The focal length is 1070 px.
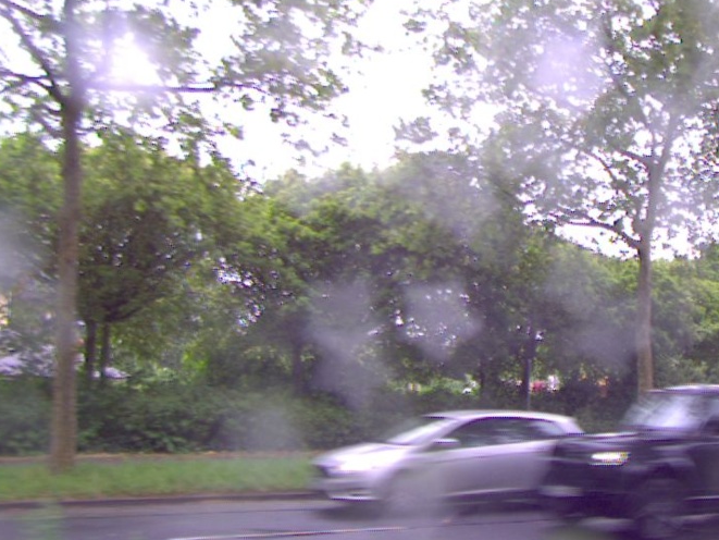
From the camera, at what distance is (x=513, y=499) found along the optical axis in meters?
15.9

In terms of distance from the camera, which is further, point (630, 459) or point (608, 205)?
point (608, 205)

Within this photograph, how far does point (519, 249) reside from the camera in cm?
2760

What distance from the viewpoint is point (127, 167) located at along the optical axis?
886 inches

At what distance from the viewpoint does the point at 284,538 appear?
38.5ft

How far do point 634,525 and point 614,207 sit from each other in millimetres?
13737

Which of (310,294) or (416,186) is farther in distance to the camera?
(310,294)

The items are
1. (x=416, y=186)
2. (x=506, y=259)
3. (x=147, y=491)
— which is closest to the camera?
(x=147, y=491)

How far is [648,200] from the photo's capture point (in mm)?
23031

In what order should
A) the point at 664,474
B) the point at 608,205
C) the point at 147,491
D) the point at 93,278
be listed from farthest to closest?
the point at 93,278, the point at 608,205, the point at 147,491, the point at 664,474

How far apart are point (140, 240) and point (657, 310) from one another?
14.2 metres

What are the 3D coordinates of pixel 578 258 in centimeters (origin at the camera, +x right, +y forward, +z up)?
(526, 2542, 30)

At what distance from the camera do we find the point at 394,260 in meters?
25.0

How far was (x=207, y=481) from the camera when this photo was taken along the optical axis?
1692 centimetres

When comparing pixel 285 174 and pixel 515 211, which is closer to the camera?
pixel 515 211

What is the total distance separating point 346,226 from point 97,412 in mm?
7154

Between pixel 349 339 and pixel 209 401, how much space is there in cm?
638

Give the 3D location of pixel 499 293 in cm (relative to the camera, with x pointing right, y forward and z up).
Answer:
(354, 2683, -55)

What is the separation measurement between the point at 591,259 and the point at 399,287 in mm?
6735

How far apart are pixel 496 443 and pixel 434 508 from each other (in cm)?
175

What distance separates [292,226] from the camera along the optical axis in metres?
25.9

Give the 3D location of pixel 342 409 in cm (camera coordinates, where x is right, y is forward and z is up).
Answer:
(-38, 2499, -312)

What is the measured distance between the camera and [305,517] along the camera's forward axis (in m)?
13.7
